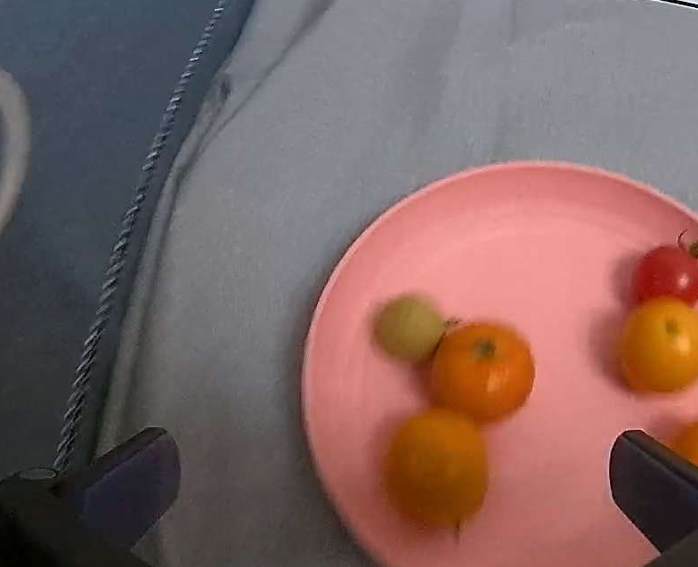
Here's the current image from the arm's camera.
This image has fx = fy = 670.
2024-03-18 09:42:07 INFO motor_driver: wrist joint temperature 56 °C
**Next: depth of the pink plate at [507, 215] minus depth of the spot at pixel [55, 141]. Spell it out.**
seven centimetres

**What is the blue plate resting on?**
The plate is pink, and it's on grey fabric.

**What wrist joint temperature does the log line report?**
The log line reports a wrist joint temperature of 56 °C.

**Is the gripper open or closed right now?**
The gripper is open.

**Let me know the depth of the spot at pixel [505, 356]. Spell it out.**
twenty-three centimetres

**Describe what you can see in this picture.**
Several small round fruits in orange, yellow, red and green sit on a pink plate on grey cloth, with dark gripper fingers at the bottom of the view.

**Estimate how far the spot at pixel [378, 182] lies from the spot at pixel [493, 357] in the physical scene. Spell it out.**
eleven centimetres

